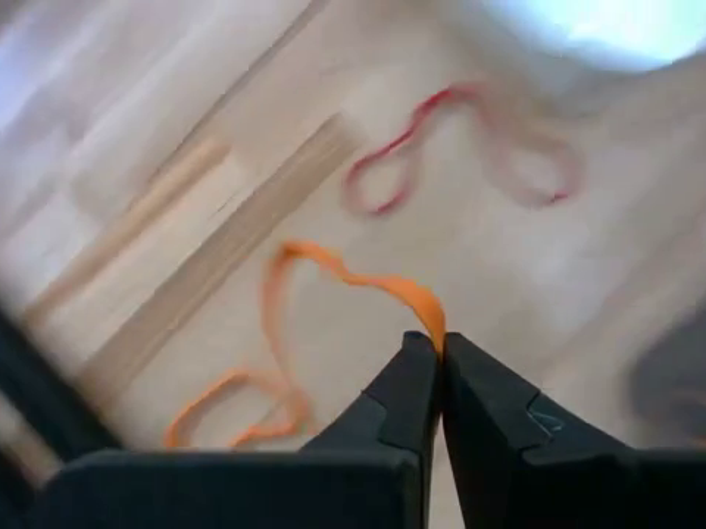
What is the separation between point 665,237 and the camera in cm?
22.2

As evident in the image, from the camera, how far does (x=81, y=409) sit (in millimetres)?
263

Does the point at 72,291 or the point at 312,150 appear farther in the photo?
the point at 72,291

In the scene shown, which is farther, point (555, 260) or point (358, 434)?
point (555, 260)

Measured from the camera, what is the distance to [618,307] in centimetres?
22.5

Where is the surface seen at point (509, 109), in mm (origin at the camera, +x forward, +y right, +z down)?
(234, 79, -78)

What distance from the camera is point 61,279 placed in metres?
0.273

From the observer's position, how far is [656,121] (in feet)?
0.730

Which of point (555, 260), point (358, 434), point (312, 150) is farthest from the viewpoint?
point (312, 150)

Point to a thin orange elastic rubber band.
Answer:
(346, 279)

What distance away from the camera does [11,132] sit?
0.278 meters

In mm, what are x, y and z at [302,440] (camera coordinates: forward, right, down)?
(251, -26, 92)

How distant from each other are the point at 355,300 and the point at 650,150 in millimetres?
166

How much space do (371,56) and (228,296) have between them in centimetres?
14.5

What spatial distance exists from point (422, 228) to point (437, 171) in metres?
0.030

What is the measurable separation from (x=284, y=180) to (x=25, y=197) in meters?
0.146

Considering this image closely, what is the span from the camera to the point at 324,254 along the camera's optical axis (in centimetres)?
24.9

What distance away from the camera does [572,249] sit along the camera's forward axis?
0.751ft
